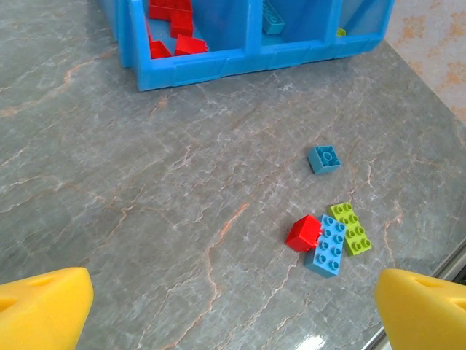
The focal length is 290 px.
Could you work out how far sideways the hand has to go to line up with the yellow-green lego at [357, 243]? Report lengths in inches.
right by 5.9 in

How much reach is still needed along the approach axis to get level with the light blue lego at [322, 260]? Report lengths in inches.
approx. 6.7 in

How far do the arm's fingertips sit from the red lego at [306, 230]? Report lengths in inches.
approx. 9.1 in

find the forward offset of the yellow-green lego at [357, 243] from the fingertips along the gripper's axis
Report lengths in inches.
approx. 8.1 in

How much lateral travel brings the tool tip in line with the light blue lego at [322, 260]? Report lengths in inches.
right by 3.8 in

